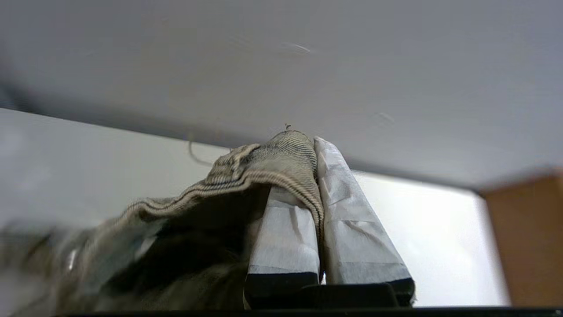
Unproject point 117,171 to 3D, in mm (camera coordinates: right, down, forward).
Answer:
(-224, 10, 390)

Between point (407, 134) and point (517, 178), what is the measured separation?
0.306 metres

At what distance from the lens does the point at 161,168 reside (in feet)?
1.359

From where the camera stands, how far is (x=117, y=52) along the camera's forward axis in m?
0.321

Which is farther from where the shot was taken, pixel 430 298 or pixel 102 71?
pixel 430 298

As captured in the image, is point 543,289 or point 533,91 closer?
point 533,91

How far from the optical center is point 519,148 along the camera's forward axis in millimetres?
461

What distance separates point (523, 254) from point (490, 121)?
325 millimetres

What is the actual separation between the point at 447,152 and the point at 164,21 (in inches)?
17.89

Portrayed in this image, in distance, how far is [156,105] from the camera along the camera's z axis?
1.245ft

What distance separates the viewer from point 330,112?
386 millimetres

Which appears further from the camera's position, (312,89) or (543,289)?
(543,289)

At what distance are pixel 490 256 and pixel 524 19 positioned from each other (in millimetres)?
498

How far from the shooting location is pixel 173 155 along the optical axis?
1.407 ft

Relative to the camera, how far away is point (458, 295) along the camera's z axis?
53.0cm

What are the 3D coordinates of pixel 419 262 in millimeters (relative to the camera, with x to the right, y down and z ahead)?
(250, 180, 523)

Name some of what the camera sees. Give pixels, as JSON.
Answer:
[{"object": "denim", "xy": [246, 172]}]

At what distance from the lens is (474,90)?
1.140 feet
